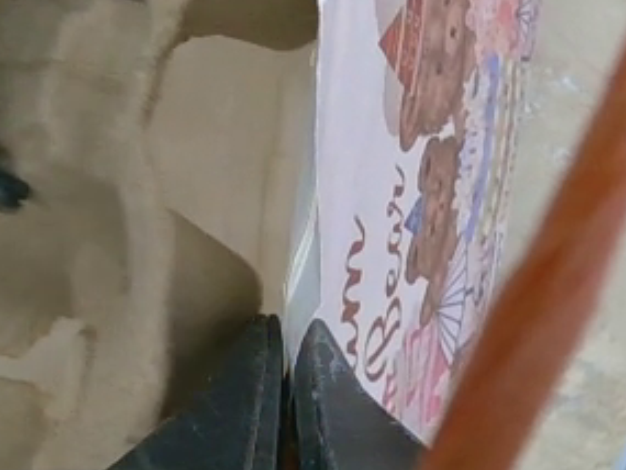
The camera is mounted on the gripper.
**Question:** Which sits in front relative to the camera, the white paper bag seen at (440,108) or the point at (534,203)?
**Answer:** Going with the white paper bag seen at (440,108).

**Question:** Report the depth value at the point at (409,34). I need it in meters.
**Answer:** The point at (409,34) sits about 0.162 m away.

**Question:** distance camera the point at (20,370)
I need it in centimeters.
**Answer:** Roughly 17.8 cm from the viewpoint.

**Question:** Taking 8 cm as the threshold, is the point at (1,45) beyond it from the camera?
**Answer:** Yes.

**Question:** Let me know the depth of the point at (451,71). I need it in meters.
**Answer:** About 0.187 m.

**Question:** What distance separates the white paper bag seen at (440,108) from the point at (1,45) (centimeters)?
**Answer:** That's roughly 8.9 cm.

